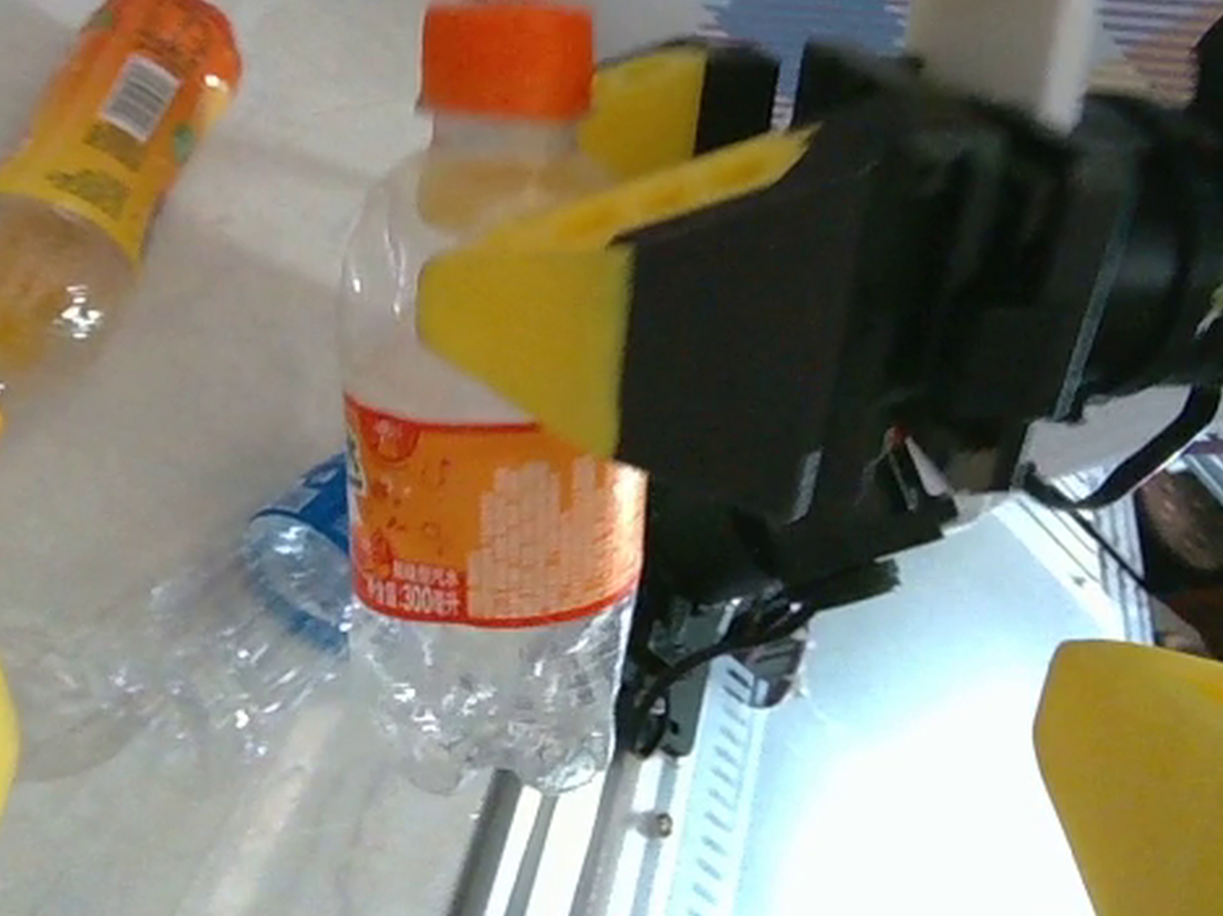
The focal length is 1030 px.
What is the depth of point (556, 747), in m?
0.206
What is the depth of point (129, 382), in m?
0.386
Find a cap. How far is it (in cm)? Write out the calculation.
Location: (504, 58)
Edges: (423, 60), (593, 60)
Size in pixels = 593 - 423 = 170 px
Real size ≈ 2.9 cm
Distance = focal length × real size / size in pixels = 1030 × 2.9 / 170 = 17.6 cm
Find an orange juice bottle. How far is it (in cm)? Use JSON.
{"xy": [50, 236], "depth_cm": 33.5}
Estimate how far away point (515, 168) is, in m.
0.177
